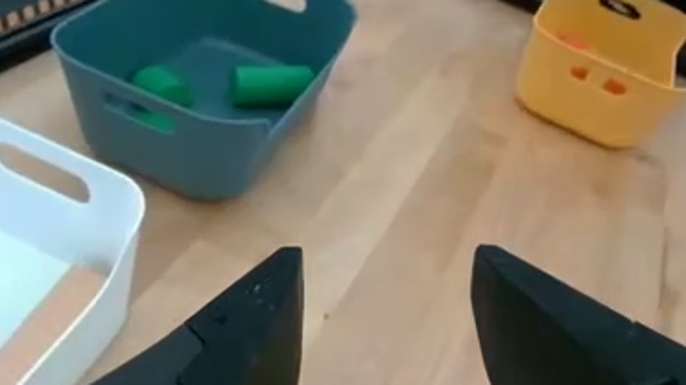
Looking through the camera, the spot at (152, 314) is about 31.7 cm away.
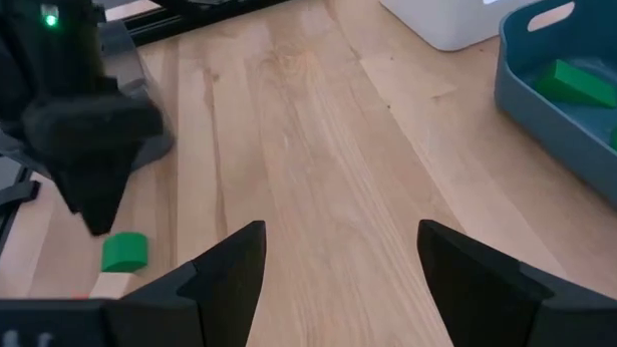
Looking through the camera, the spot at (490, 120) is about 30.7 cm away.
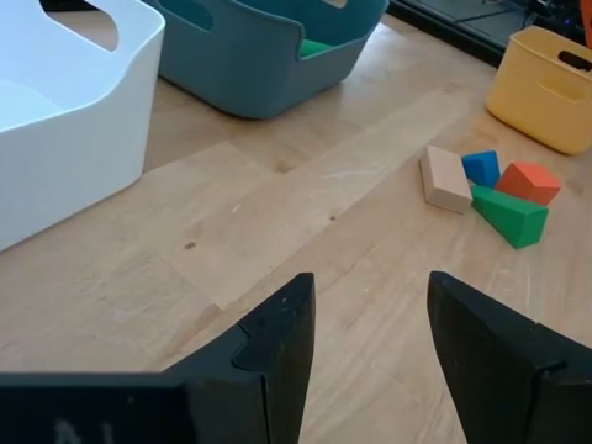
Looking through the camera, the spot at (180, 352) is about 15.4 cm away.
